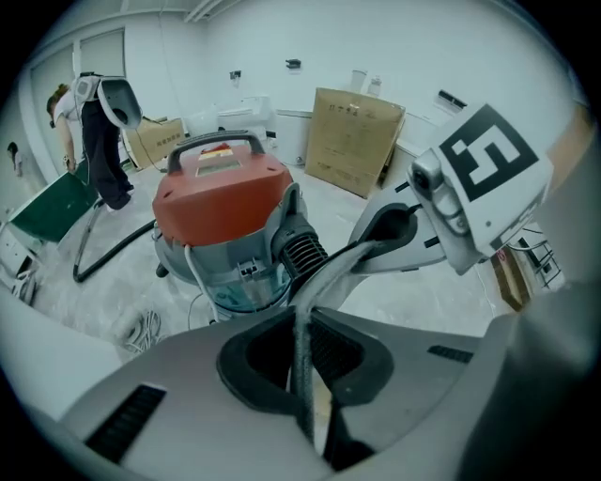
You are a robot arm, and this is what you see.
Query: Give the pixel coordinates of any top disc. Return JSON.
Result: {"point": null}
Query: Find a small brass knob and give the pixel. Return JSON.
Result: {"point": null}
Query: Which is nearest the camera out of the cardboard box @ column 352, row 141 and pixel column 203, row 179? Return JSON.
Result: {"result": "pixel column 203, row 179"}
